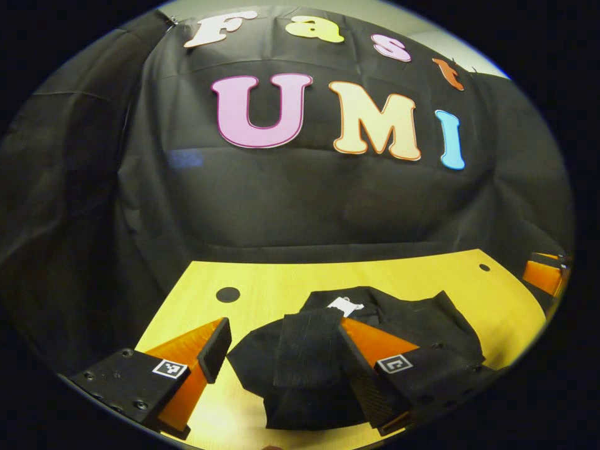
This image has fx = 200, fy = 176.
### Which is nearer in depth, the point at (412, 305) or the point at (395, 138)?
the point at (412, 305)

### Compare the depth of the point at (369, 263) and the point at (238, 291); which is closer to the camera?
the point at (238, 291)

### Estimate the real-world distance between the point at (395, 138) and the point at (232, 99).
about 55.7 cm

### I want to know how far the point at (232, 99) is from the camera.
about 48.0 cm

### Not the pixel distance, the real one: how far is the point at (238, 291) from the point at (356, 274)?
about 29.0 cm

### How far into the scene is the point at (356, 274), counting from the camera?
about 47.8 cm

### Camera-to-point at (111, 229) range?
about 42.3 cm

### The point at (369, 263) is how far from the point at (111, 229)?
about 81.9 cm

